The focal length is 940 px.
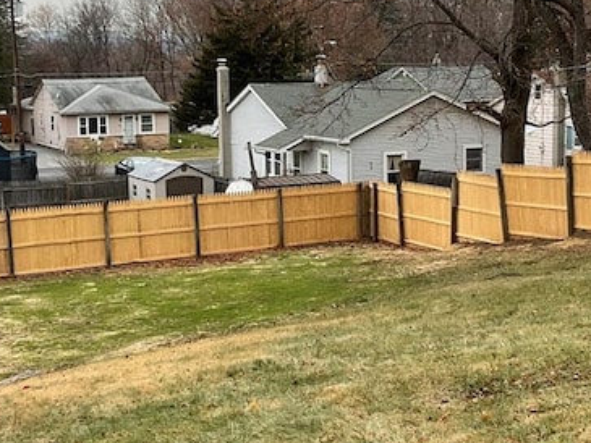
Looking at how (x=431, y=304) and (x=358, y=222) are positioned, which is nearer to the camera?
(x=431, y=304)

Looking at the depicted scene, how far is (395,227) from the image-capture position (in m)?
24.6

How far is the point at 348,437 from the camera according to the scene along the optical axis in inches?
281

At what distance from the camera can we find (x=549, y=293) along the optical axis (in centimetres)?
1200

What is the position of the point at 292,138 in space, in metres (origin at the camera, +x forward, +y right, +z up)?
(33.74, -0.12, 3.00)

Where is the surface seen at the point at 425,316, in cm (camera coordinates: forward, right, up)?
(1189, 163, -119)

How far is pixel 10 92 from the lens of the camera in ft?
228

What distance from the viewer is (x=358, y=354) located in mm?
9926

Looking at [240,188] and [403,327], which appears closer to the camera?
[403,327]

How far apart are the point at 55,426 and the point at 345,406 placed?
2.95m

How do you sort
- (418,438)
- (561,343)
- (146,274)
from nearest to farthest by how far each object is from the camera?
(418,438)
(561,343)
(146,274)

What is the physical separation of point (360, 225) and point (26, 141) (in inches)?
1817

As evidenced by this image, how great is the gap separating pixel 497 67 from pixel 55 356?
1168cm

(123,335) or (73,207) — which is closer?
(123,335)

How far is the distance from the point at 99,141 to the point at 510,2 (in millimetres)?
36772

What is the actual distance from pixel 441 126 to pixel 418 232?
9.56 meters

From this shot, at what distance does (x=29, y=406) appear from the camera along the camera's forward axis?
10.0 m

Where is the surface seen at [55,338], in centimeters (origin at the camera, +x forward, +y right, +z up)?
(1562, -398, -195)

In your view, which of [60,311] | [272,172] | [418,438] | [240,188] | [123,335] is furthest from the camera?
[272,172]

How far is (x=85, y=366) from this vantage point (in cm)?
1261

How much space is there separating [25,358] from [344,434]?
8375 millimetres

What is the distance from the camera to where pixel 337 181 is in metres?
28.7

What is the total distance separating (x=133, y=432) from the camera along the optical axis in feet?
27.4
